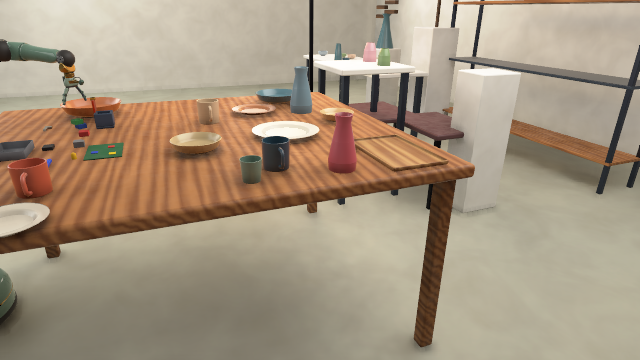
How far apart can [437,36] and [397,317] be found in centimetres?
346.8

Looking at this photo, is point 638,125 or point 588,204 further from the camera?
point 638,125

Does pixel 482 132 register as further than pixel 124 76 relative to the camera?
No

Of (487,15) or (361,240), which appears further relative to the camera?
(487,15)

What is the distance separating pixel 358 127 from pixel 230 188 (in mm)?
813

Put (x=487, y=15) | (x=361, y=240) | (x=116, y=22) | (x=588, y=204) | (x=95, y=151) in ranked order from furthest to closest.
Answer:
(x=116, y=22) > (x=487, y=15) > (x=588, y=204) > (x=361, y=240) > (x=95, y=151)

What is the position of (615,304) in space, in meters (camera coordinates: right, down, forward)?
(1.432, 0.603, 1.977)

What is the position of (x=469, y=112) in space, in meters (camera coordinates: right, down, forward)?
(0.973, -0.439, 2.654)

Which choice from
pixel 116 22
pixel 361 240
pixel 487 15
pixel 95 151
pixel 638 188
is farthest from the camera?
pixel 116 22

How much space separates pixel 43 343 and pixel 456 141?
2550 millimetres

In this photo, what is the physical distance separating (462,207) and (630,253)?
3.198 feet

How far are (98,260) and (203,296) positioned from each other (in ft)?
2.387

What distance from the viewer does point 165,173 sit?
50.32 inches

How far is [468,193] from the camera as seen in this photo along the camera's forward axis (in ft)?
9.188

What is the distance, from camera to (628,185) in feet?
10.884

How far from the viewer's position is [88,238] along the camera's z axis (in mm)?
989

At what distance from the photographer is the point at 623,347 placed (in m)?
1.721

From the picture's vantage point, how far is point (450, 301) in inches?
78.07

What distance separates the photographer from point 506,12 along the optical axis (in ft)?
17.176

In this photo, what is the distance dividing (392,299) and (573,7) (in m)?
4.195

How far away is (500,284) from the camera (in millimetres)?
2112

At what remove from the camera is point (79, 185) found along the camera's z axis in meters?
1.183

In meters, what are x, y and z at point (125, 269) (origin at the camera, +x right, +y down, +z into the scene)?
(-1.046, 0.481, 2.195)
